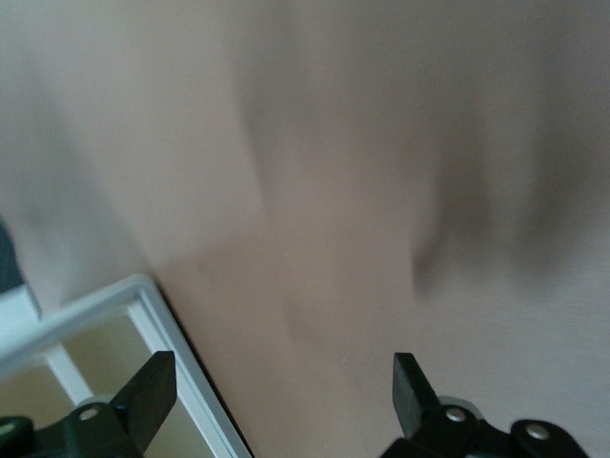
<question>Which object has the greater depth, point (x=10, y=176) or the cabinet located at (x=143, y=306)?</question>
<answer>Point (x=10, y=176).</answer>
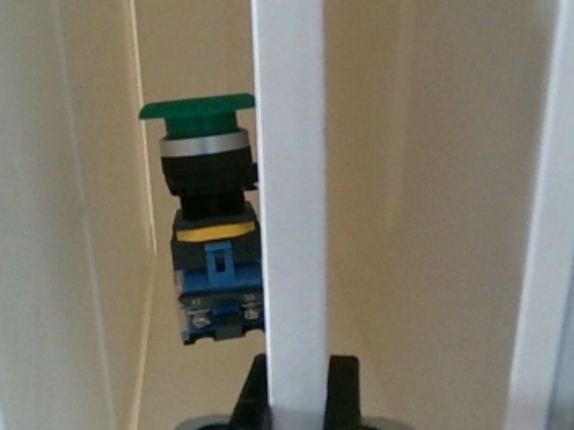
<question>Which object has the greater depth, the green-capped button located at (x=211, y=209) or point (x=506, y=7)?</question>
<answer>The green-capped button located at (x=211, y=209).</answer>
